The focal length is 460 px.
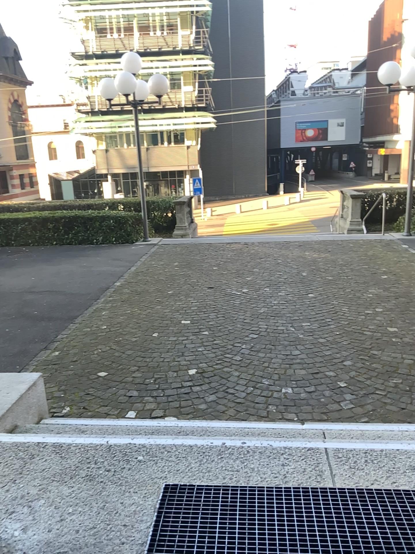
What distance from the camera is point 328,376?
13.2 ft

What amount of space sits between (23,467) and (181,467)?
31.9 inches

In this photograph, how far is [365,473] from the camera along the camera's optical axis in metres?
2.17

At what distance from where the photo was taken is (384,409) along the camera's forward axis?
342 centimetres

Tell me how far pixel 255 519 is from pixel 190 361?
256 centimetres

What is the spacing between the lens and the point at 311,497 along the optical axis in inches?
79.6

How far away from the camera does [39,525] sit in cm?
196

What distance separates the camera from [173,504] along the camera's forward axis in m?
2.02

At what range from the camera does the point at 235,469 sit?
7.38 ft

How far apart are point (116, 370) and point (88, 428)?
1610mm

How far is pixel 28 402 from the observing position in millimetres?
3145

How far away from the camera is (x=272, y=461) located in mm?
2307

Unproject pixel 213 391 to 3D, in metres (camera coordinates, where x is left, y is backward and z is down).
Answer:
(-0.06, -3.84, 1.01)

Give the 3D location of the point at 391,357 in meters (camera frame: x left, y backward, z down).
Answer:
(-1.74, -4.32, 0.81)

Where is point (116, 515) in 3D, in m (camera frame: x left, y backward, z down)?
(0.39, -1.99, 1.06)

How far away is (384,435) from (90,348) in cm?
319
